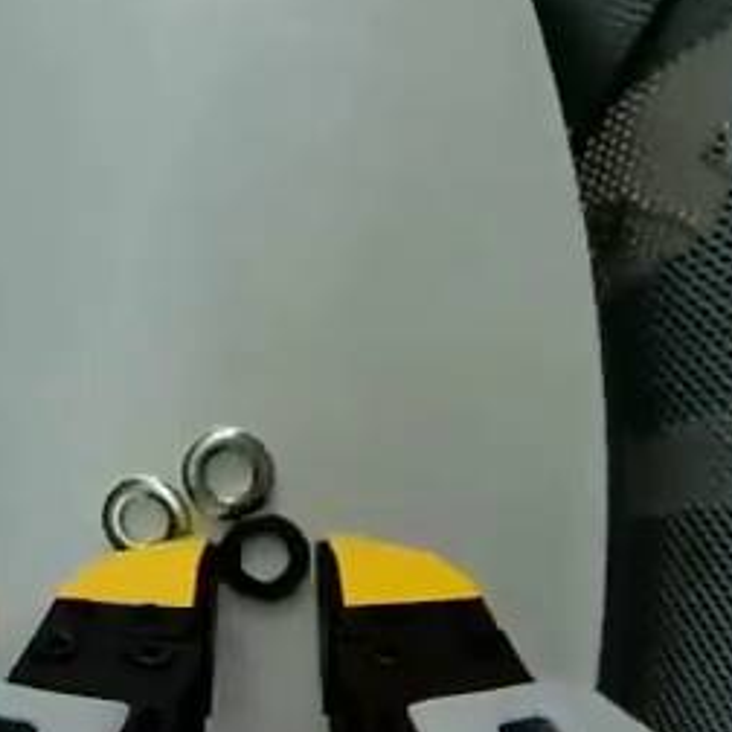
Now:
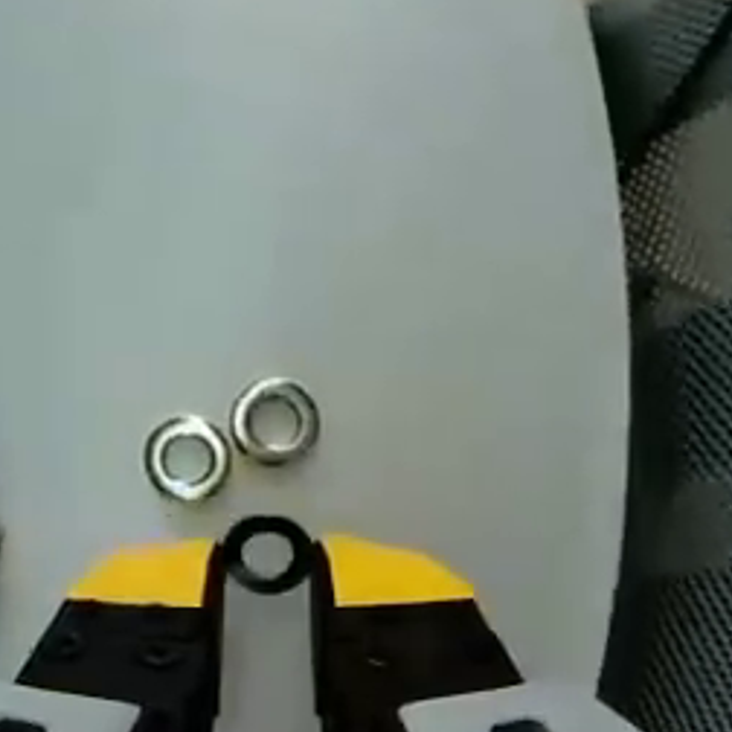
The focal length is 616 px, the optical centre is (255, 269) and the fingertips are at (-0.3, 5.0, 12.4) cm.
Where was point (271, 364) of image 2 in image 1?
[224, 413]
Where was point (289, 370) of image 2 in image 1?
[241, 418]
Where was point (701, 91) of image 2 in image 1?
[657, 50]
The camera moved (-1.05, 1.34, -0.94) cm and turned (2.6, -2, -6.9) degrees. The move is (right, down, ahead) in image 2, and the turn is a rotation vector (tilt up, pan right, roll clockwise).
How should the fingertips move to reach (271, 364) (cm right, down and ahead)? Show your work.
Match in image 1: (224, 413)
Lens distortion: small
Without the rotation = (224, 413) rotated by (-2.6, 2, 6.9) degrees = (226, 439)
Shift in y = 439 − 364 = 75 px
Pixels from centre = 439 − 269 = 170 px
Depth = (focal length × move down − pixels from centre × move ahead) / shift = (616 × 1.34 − 170 × (-0.94)) / 75 = (825.44 − (-159.8)) / 75 = 985.24 / 75 = 13.1 cm
Right of the camera = (x − centre x) × depth / focal length = (271 − 255) × 13.1 / 616 = 0.3 cm
Down from the camera = (y − centre y) × depth / focal length = (364 − 269) × 13.1 / 616 = 2.0 cm
From the fingertips = (right, down, depth) − fingertips = (0.3, 2.0, 13.1) − (-0.3, 5.0, 12.4) = (0.6, -3.0, 0.7) cm
Between the fingers? no
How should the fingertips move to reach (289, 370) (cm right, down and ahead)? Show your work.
Match in image 1: (241, 418)
Lens distortion: small
Without the rotation = (241, 418) rotated by (-2.6, 2, 6.9) degrees = (243, 446)
Shift in y = 446 − 370 = 76 px
Pixels from centre = 446 − 269 = 177 px
Depth = (focal length × move down − pixels from centre × move ahead) / shift = (616 × 1.34 − 177 × (-0.94)) / 76 = (825.44 − (-166.38)) / 76 = 991.82 / 76 = 13.1 cm
Right of the camera = (x − centre x) × depth / focal length = (289 − 255) × 13.1 / 616 = 0.7 cm
Down from the camera = (y − centre y) × depth / focal length = (370 − 269) × 13.1 / 616 = 2.1 cm
From the fingertips = (right, down, depth) − fingertips = (0.7, 2.1, 13.1) − (-0.3, 5.0, 12.4) = (1.0, -2.9, 0.7) cm
Between the fingers? no
